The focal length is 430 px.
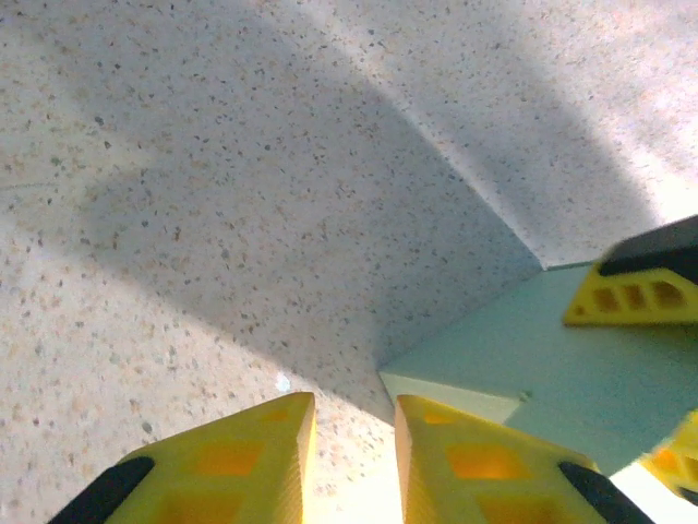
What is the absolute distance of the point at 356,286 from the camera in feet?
0.782

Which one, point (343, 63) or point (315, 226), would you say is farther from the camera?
point (343, 63)

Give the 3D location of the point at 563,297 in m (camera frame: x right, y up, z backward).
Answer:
(0.113, -0.019, -0.223)

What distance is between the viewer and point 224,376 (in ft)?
0.665

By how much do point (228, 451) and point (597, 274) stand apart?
155 mm

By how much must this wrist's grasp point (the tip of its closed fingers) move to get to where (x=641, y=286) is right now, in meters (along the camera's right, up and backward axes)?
(0.103, 0.025, -0.057)

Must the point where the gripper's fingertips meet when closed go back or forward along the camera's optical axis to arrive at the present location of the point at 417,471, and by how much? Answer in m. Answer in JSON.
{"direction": "back", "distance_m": 0.029}

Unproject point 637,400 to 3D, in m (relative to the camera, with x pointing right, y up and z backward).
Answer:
(0.086, -0.041, -0.125)

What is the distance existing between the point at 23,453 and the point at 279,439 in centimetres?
16.1

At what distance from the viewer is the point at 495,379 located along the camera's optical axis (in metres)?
0.171

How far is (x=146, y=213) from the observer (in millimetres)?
199

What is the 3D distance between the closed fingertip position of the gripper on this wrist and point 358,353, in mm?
141

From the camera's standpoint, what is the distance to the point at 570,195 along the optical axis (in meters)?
0.325

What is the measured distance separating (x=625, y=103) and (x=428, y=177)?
0.238 meters

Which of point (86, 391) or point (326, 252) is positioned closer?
point (86, 391)

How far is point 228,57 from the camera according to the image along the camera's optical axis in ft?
0.746

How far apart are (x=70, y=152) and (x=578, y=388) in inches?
8.96

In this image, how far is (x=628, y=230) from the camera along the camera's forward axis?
0.348m

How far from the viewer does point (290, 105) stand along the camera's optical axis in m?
0.238

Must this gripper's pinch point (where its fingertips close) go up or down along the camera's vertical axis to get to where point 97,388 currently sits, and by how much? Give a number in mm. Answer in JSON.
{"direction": "down", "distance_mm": 20}

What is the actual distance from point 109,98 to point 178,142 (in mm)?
36

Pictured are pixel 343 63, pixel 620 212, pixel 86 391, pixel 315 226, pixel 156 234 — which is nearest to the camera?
pixel 86 391

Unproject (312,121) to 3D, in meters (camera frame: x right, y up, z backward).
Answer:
(-0.021, 0.080, -0.242)

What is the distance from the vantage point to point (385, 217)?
0.829 ft

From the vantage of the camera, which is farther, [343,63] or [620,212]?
[620,212]

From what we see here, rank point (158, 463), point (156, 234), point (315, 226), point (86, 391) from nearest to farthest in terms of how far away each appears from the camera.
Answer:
point (158, 463)
point (86, 391)
point (156, 234)
point (315, 226)
